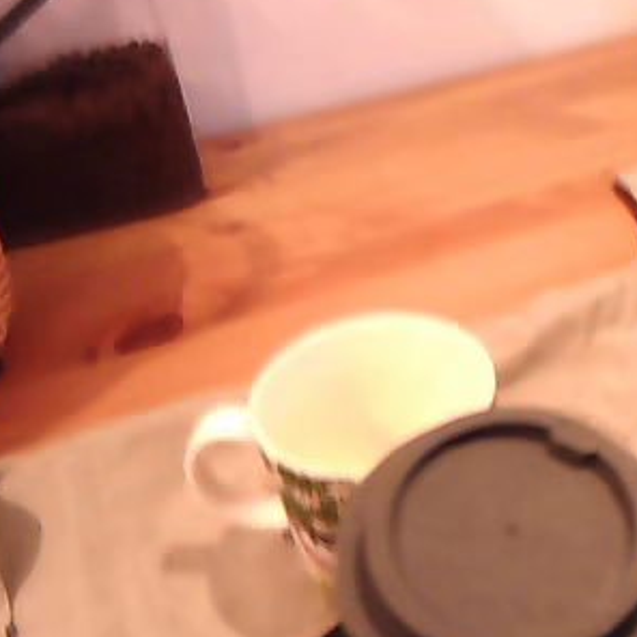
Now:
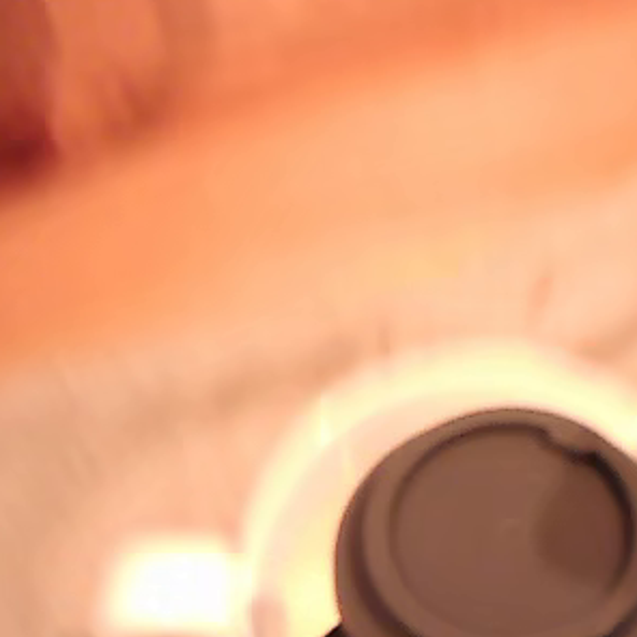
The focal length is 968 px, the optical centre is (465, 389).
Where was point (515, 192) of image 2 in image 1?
[457, 318]
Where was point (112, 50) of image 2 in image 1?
[219, 274]
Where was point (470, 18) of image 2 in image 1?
[436, 238]
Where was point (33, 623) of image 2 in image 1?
[152, 529]
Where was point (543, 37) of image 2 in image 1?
[481, 243]
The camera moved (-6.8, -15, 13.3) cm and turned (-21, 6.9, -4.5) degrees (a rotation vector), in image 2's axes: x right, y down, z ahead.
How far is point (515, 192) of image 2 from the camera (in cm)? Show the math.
In image 1: (457, 318)
Lens distortion: small
Without the rotation = (457, 318) rotated by (21, -6.9, 4.5) degrees = (353, -74)
Shift in y = -74 - 192 = -266 px
Pixels from centre = -74 - 389 = -463 px
Depth = (focal length * move down - pixels from centre * move ahead) / shift = (968 * (-15) - (-463) * 13.3) / (-266) = (-14520 - (-6157.9)) / (-266) = -8362.1 / (-266) = 31.4 cm
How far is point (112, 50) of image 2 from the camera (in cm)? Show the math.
In image 1: (219, 274)
Lens distortion: small
Without the rotation = (219, 274) rotated by (21, -6.9, 4.5) degrees = (75, -164)
Shift in y = -164 - 50 = -214 px
Pixels from centre = -164 - 389 = -553 px
Depth = (focal length * move down - pixels from centre * move ahead) / shift = (968 * (-15) - (-553) * 13.3) / (-214) = (-14520 - (-7354.9)) / (-214) = -7165.1 / (-214) = 33.5 cm
